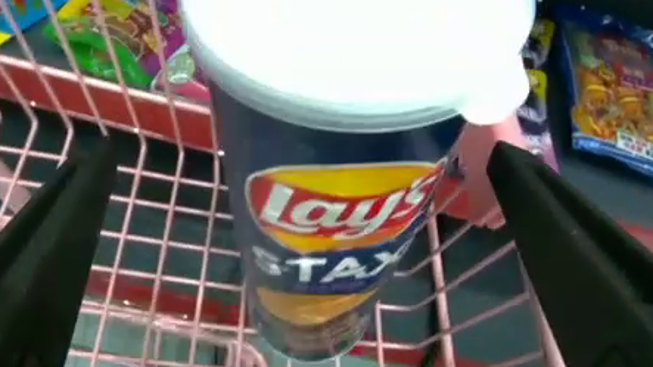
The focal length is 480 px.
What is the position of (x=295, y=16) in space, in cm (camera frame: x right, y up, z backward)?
(-0.6, 3.1, -9.0)

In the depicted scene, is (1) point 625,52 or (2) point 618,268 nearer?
(2) point 618,268

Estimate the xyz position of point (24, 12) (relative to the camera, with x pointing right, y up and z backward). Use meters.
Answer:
(-0.300, 0.171, -0.441)

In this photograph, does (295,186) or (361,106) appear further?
(295,186)

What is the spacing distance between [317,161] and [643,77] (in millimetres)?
617

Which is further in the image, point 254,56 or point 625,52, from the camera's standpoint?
point 625,52

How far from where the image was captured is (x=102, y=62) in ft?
1.400

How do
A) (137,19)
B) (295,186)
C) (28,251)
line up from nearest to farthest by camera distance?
(28,251)
(295,186)
(137,19)

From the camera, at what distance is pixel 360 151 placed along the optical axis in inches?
3.68

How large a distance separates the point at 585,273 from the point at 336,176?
5.0cm

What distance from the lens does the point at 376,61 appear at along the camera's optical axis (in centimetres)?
8.7

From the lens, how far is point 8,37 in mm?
422

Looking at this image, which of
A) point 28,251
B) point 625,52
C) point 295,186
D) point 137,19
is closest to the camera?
point 28,251

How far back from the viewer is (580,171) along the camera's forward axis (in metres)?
0.521

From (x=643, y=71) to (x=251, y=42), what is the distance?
636 millimetres

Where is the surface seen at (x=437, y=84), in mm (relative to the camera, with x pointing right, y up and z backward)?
(19, 17, -86)

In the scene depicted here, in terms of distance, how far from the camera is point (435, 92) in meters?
0.085

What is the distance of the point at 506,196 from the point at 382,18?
0.196 feet

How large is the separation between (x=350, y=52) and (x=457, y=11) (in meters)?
0.023

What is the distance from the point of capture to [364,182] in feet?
0.337

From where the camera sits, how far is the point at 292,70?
85 millimetres

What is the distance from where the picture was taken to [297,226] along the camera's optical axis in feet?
0.392

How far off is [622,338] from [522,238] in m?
0.035
